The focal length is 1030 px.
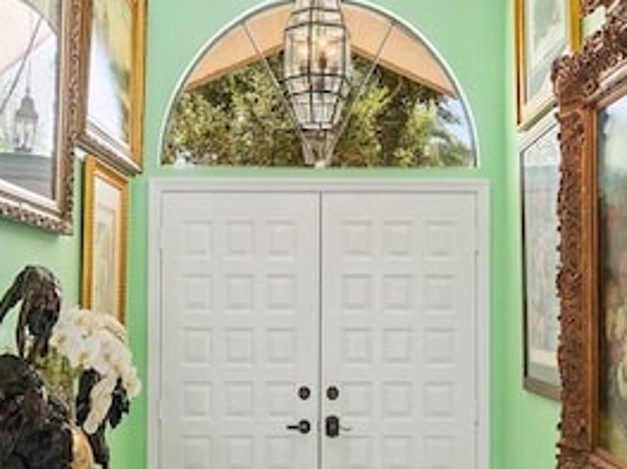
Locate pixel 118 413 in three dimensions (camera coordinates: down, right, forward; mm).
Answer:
(499, -544, 2848)

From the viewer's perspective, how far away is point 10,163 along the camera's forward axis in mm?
2772

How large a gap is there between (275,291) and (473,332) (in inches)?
37.3

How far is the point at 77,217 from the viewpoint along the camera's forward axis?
12.3 feet

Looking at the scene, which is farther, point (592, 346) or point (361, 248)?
point (361, 248)

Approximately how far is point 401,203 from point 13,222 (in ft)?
7.76

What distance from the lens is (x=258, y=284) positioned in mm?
4848

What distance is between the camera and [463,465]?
188 inches

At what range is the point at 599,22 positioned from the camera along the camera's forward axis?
11.0 feet

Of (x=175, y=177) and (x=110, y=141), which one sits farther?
(x=175, y=177)

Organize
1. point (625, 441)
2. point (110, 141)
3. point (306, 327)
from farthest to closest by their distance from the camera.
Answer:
point (306, 327) → point (110, 141) → point (625, 441)

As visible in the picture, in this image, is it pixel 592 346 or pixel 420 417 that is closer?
pixel 592 346

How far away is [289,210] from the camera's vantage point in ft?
16.0

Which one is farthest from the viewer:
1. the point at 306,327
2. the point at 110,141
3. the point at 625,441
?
the point at 306,327

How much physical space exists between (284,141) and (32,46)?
2.08 meters

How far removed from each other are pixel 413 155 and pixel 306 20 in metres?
1.58

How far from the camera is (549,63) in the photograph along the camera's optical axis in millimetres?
3955

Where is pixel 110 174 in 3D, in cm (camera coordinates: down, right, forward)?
(-24, -83, 425)

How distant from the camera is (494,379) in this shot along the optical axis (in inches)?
189

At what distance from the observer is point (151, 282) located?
15.7ft

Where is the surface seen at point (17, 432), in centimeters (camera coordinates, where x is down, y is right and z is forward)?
(38, -56, 195)

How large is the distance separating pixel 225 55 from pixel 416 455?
82.3 inches

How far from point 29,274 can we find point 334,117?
164 centimetres
